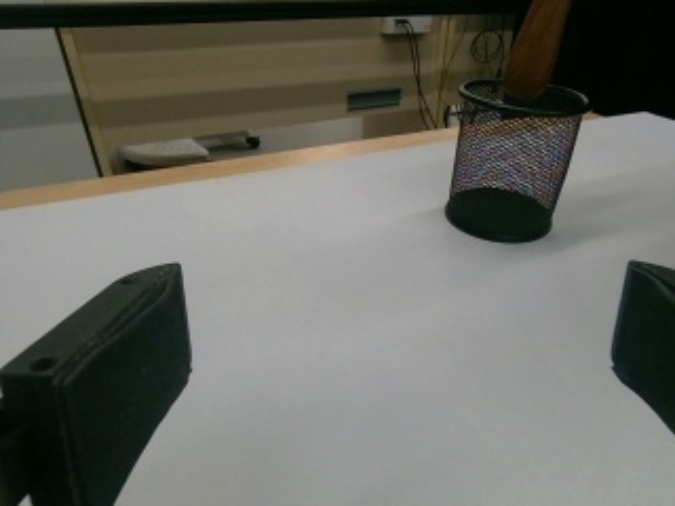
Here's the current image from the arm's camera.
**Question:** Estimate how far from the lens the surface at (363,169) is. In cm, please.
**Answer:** Roughly 45 cm.

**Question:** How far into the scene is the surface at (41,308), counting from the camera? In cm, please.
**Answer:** Approximately 27 cm.

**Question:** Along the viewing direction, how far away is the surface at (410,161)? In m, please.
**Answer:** Estimated at 0.47 m.

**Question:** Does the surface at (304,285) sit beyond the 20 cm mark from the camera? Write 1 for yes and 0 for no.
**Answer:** 1

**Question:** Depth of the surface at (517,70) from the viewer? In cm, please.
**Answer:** Looks like 33 cm.

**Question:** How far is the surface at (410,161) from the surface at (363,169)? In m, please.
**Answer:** That's roughly 0.05 m.

